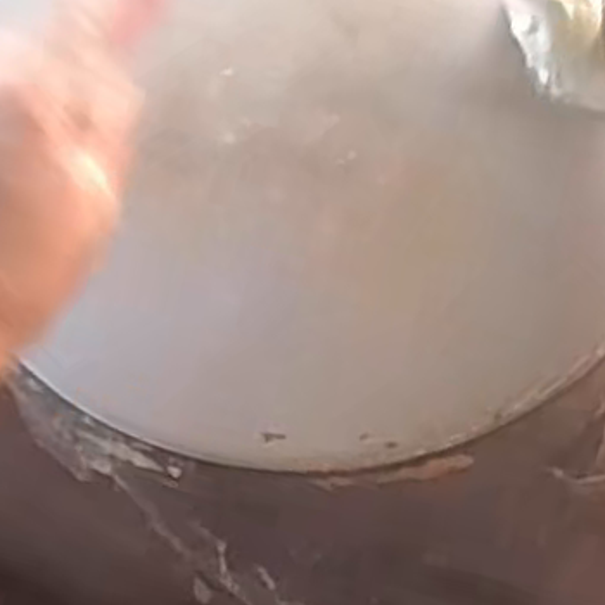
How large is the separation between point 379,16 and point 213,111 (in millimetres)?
102

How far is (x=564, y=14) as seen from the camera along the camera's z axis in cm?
55.1

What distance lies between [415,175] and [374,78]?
59 mm

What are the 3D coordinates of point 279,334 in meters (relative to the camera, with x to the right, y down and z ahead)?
(-0.011, 0.015, 0.531)

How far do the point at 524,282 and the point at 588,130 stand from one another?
0.269ft

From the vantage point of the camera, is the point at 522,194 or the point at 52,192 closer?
the point at 52,192

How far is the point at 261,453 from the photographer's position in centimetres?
50.7

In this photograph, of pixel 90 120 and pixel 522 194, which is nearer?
pixel 90 120

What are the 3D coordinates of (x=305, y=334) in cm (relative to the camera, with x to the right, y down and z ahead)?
(0.1, 1.5, 53.0)

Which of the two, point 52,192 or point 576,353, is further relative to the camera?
point 576,353

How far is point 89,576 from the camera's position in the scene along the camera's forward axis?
134.0 centimetres

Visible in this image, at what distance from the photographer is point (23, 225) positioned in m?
0.350

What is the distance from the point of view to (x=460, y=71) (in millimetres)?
570

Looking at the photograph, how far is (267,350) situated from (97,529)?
87.9cm

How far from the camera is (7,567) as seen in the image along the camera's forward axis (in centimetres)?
133.2

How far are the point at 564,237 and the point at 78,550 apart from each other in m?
0.960

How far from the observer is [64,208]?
0.355 meters

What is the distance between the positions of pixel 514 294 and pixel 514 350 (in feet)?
0.083

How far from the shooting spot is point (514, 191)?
0.527 meters

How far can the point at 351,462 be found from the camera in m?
0.504

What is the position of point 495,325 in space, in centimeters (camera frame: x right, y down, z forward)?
(8.7, 1.1, 51.6)
